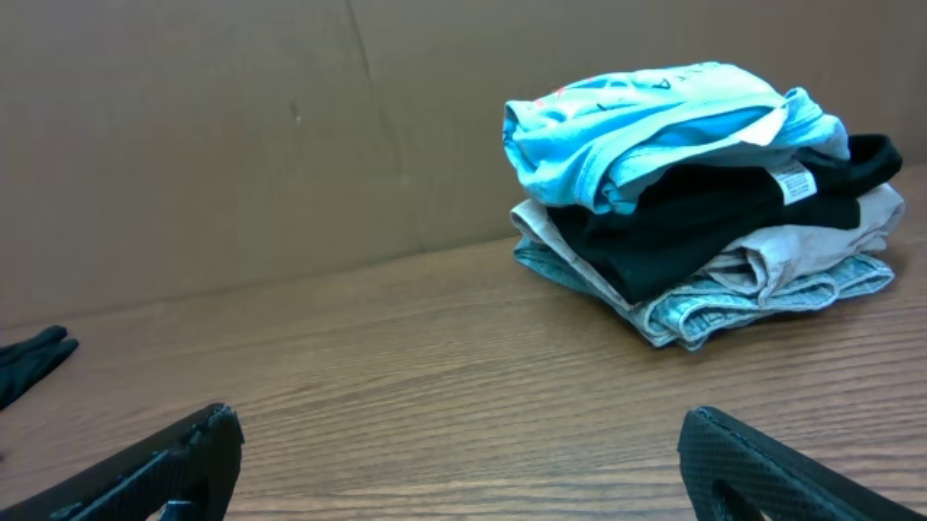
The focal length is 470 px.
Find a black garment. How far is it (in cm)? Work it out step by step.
Location: (706, 204)
Opposite edges: (583, 258), (896, 153)
Size in the image = sqrt((896 - 583)^2 + (258 - 153)^2) = 330 px
Physical size ≈ 24.1 cm
Depth = focal length * physical size / size in the image = 470 * 24.1 / 330 = 34.3 cm
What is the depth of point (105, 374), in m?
0.557
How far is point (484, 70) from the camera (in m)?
0.532
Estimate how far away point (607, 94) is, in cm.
36.8
